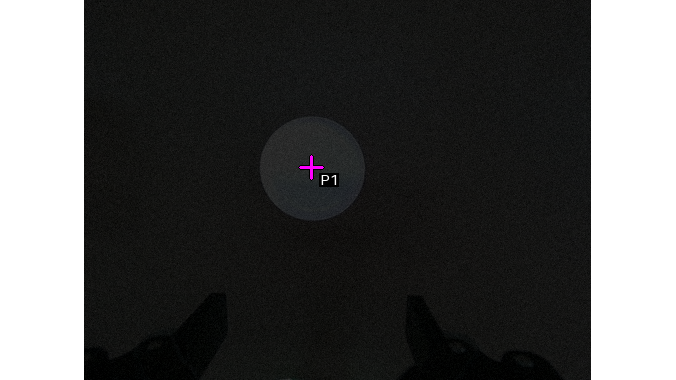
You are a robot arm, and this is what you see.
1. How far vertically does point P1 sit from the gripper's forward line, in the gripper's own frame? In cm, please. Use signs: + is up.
+5.7
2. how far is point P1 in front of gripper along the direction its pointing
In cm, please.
39.5
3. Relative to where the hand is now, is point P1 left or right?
left
